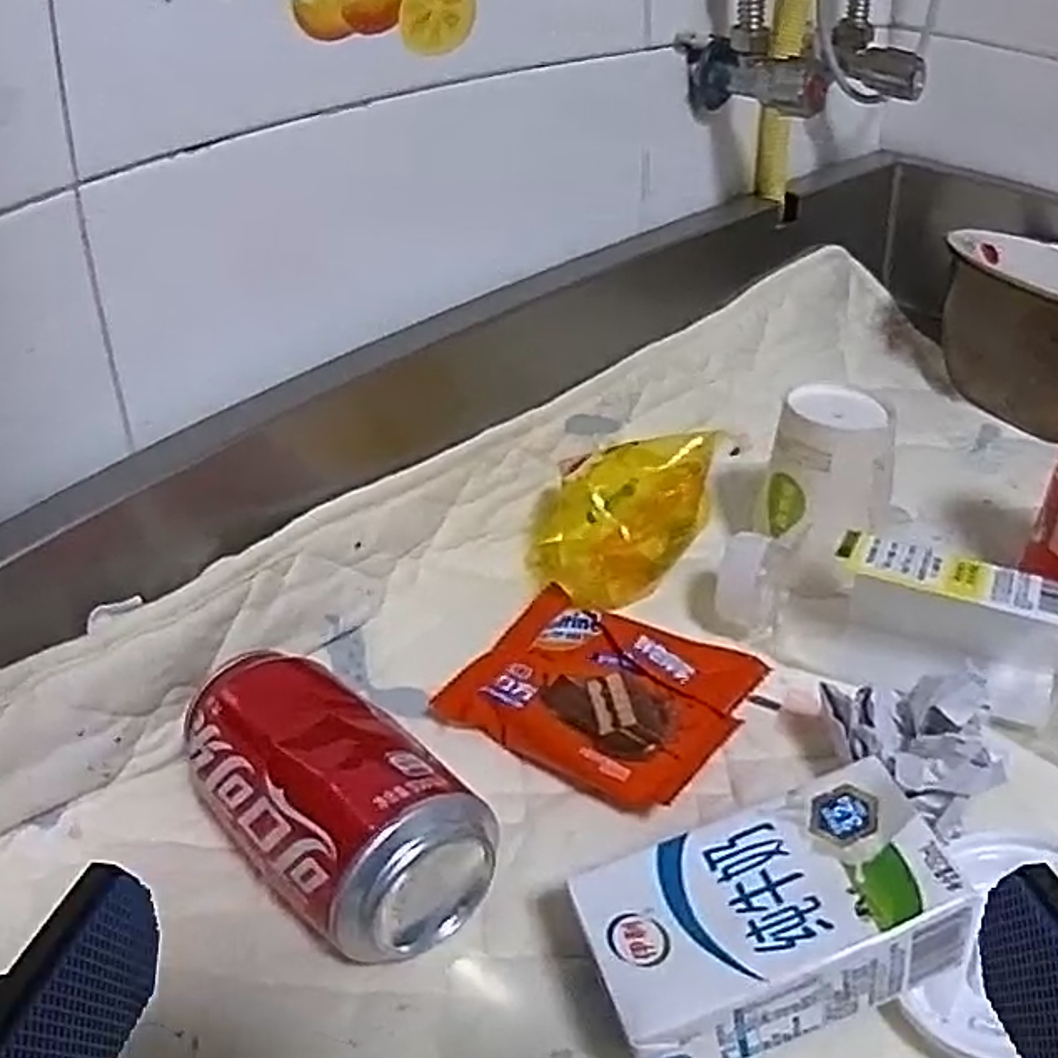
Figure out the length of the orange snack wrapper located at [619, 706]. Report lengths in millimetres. about 100 millimeters
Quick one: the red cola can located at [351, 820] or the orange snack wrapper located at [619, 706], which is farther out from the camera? the orange snack wrapper
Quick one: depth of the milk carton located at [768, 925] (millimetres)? about 279 millimeters
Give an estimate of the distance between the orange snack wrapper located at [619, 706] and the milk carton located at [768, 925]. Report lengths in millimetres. about 129 millimeters
